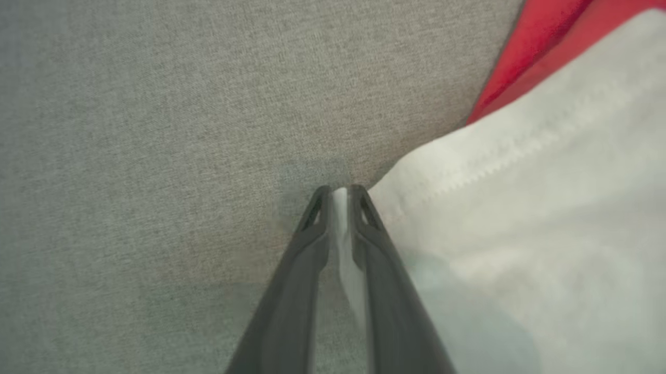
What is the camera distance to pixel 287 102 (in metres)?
0.121

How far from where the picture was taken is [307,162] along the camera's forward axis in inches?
4.76

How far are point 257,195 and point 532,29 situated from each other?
6.14 inches

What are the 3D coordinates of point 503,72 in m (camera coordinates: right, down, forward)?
(0.083, -0.051, 0.120)

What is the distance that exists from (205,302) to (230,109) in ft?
0.309

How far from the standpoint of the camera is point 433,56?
12.2 cm

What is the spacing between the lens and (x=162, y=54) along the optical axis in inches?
4.79

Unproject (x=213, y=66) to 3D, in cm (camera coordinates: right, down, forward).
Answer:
(-5.8, -5.5, 12.1)

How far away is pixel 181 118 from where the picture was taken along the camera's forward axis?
121 mm

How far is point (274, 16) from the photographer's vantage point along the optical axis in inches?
4.81

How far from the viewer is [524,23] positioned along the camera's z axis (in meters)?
0.119

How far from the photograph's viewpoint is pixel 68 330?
122mm

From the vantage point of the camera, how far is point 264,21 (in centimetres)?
12.2

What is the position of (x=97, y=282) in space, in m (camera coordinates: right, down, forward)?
(-0.118, 0.052, 0.121)

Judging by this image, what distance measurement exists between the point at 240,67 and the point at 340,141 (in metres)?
0.060

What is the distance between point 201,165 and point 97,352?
113mm

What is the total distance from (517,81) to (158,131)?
0.169m

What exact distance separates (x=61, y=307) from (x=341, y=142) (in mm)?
168
